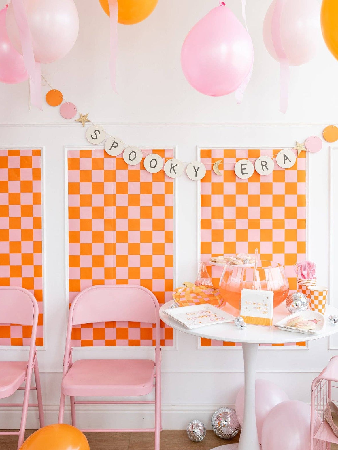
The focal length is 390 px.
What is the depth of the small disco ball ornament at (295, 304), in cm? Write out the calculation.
Edges: (285, 305), (307, 300)
Real size ≈ 10.6 cm
Size in the image = sqrt((307 - 285)^2 + (305 - 300)^2) = 23 px
Distance = focal length * real size / size in the image = 390 * 10.6 / 23 = 179.7 cm
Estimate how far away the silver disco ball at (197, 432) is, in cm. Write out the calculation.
Edges: (196, 419), (196, 442)
Real size ≈ 12.9 cm
Size in the image = 442 - 419 = 23 px
Distance = focal length * real size / size in the image = 390 * 12.9 / 23 = 218.7 cm
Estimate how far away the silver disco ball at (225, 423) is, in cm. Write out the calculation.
Edges: (225, 407), (225, 439)
Real size ≈ 18.9 cm
Size in the image = 439 - 407 = 32 px
Distance = focal length * real size / size in the image = 390 * 18.9 / 32 = 230.3 cm
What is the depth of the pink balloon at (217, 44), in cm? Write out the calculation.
Edges: (245, 27), (189, 84)
Real size ≈ 31.7 cm
Size in the image = sqrt((245 - 189)^2 + (84 - 27)^2) = 80 px
Distance = focal length * real size / size in the image = 390 * 31.7 / 80 = 154.5 cm
